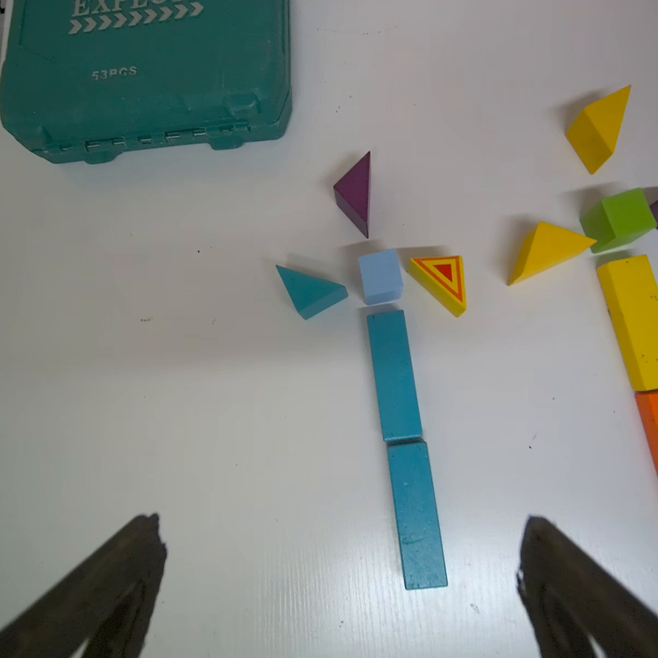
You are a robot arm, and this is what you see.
The Euclidean distance from the gripper fingertips to the green cube at pixel column 617, row 220 is 287 mm.
Relative to my fingers, the yellow bar at pixel column 639, row 321 is on my right.
Along the tool axis, the yellow bar at pixel column 639, row 321 sits beyond the tool tip by 176 mm.
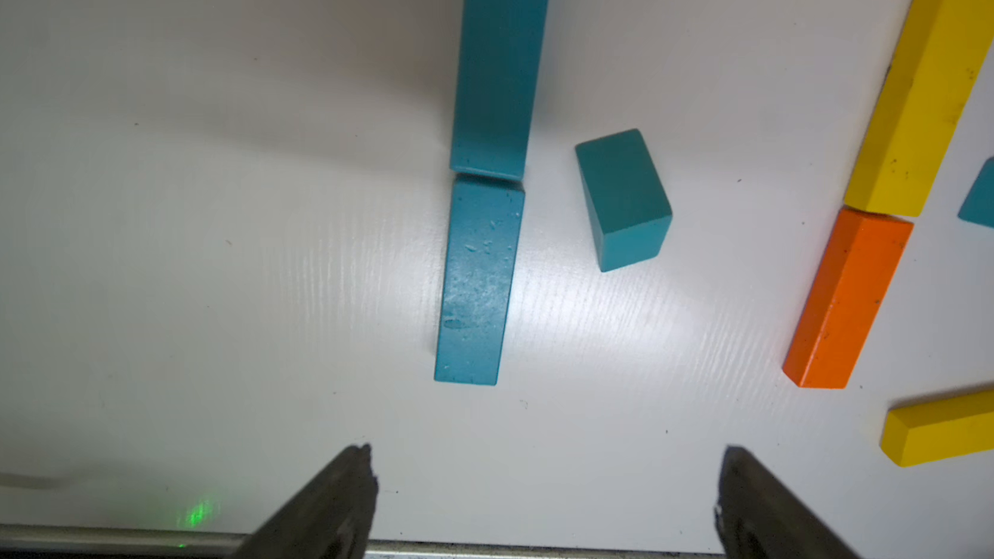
The Euclidean distance from the gripper fingertips to the long yellow bar at pixel column 959, row 7 is 224 mm.
